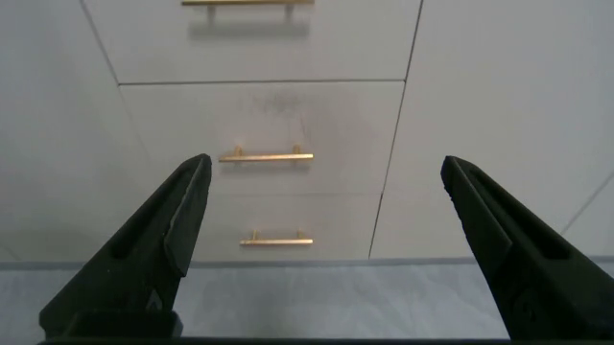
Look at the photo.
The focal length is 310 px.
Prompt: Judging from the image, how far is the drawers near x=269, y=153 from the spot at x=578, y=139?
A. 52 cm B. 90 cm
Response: A. 52 cm

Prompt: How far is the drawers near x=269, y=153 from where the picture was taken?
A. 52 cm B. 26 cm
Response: A. 52 cm

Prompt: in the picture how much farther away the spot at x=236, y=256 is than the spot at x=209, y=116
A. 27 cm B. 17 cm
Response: A. 27 cm

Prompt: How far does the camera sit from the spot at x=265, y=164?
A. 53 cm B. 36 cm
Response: A. 53 cm

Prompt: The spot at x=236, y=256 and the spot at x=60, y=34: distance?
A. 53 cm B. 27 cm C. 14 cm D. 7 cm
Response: A. 53 cm

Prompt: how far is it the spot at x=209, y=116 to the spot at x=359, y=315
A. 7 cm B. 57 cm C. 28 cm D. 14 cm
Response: B. 57 cm

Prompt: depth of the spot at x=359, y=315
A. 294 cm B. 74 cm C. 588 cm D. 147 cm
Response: B. 74 cm

